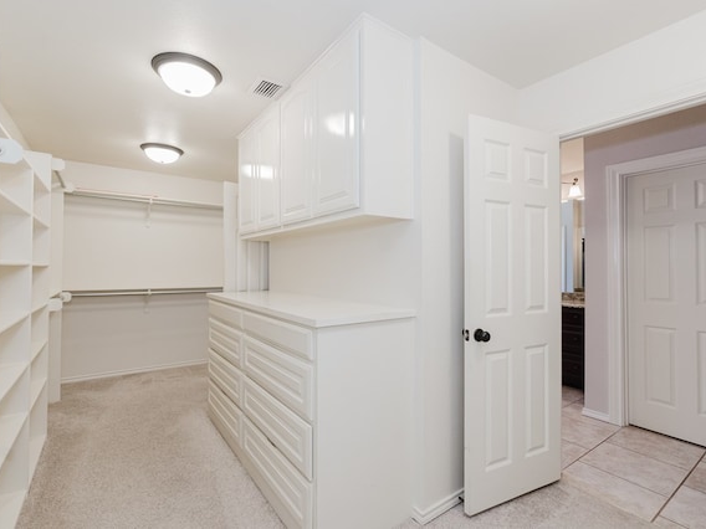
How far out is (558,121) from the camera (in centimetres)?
222

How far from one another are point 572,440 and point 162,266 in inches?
181

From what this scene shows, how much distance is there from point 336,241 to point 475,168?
3.35 feet

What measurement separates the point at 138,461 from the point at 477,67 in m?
3.25

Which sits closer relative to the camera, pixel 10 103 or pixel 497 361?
pixel 497 361

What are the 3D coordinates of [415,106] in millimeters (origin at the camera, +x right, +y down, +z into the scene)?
(326, -823, 1901)

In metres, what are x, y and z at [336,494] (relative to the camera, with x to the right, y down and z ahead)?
(-0.07, 1.02, 1.61)

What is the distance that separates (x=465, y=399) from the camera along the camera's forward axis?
1.87 m

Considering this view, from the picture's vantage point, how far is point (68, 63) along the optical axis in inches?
84.2

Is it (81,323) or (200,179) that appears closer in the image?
(81,323)

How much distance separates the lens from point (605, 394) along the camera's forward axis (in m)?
3.04

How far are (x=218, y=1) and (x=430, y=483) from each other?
2.51 meters

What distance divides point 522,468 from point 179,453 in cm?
217

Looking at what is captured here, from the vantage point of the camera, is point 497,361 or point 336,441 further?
point 497,361

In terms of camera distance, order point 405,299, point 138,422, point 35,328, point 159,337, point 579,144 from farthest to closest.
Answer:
point 159,337, point 579,144, point 138,422, point 35,328, point 405,299

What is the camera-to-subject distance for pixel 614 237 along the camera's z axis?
9.82 feet

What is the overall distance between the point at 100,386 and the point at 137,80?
320 centimetres

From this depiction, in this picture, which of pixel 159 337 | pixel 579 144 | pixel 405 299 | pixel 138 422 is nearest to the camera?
pixel 405 299

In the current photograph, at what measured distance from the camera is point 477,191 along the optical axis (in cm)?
187

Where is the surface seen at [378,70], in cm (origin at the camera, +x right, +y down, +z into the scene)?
(12, -94, 178)

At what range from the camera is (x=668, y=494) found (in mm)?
2047

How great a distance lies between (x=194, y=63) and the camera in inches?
81.7

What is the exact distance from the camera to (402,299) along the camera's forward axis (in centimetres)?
192
